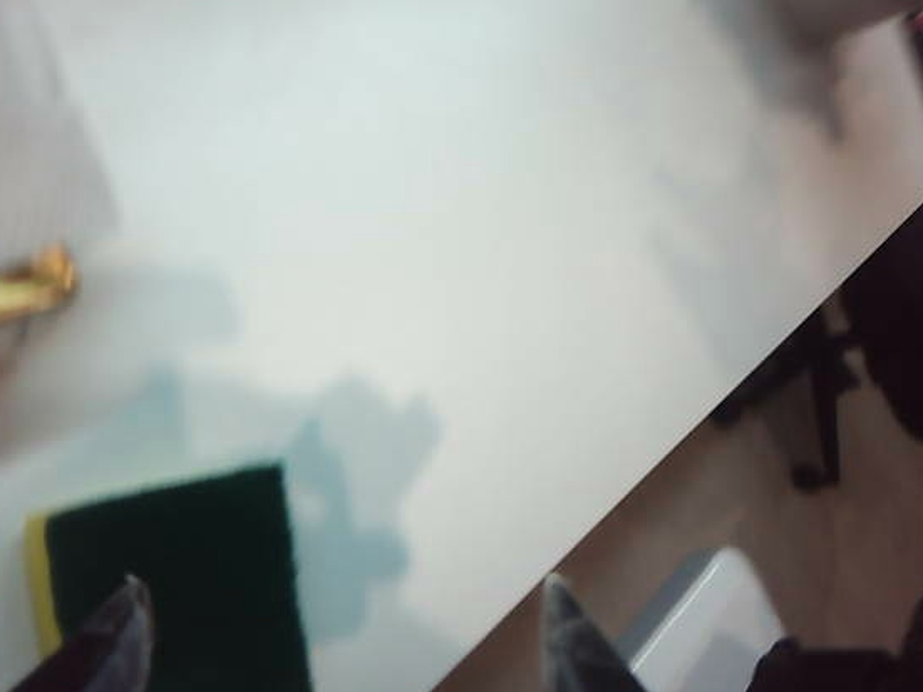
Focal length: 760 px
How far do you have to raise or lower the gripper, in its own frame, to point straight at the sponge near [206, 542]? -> Move 0.082 m down.
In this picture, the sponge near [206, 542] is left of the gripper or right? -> left
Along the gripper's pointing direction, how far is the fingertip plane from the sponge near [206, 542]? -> Something like 0.091 m.
